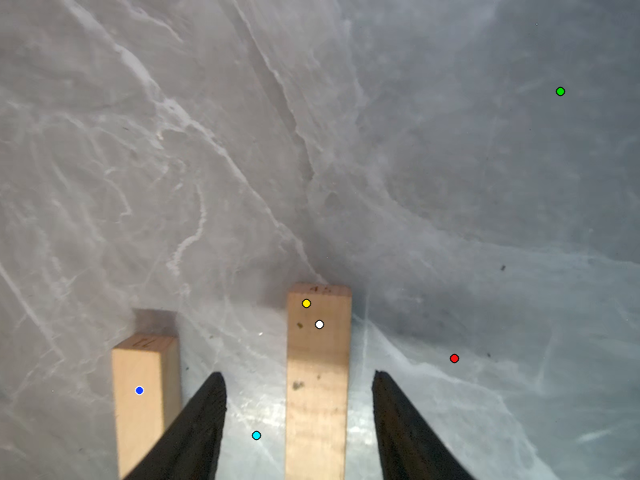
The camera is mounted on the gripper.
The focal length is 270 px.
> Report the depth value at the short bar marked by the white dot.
10.6 cm
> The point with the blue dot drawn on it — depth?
11.6 cm
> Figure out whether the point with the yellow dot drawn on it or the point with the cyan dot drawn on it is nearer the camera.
the point with the yellow dot drawn on it
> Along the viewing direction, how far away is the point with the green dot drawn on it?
10.4 cm
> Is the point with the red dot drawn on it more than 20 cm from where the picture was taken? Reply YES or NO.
NO
